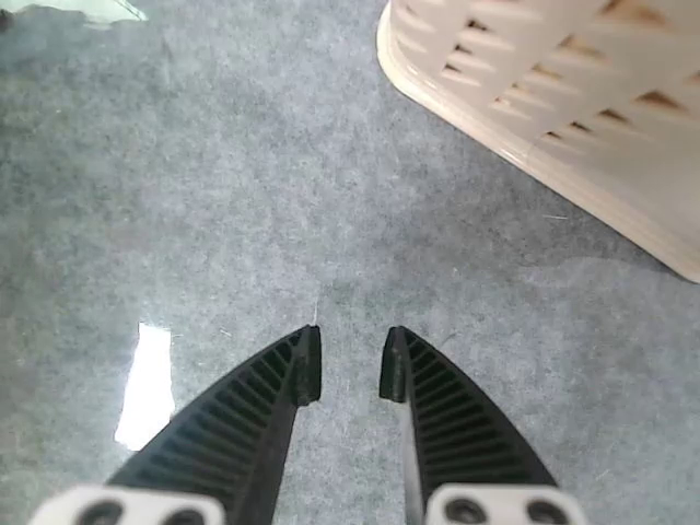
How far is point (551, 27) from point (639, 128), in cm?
~2.8 centimeters
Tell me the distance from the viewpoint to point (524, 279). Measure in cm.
Looks like 16.5 centimeters.
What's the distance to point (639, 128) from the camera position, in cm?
Roughly 9.2 centimeters.
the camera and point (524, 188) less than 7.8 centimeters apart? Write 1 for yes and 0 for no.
0
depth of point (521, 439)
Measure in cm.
Its depth is about 9.2 centimeters.
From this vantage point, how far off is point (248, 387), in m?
Around 0.105 meters.
